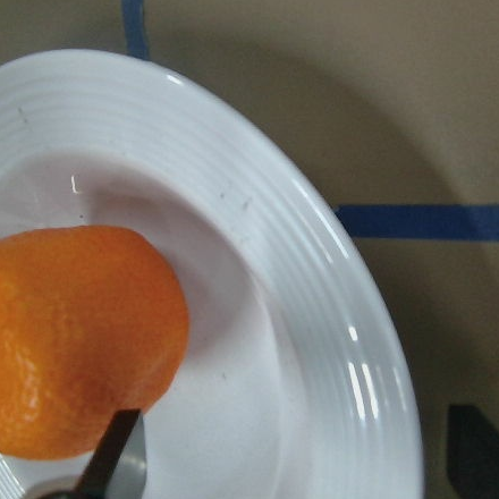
Q1. how far ahead along the gripper direction is the plate at <288, 406>
A1. ~0.008 meters.

Q2. Does the end effector have to travel left to line up with the orange at <59, 327>? Return a boolean.
A2. True

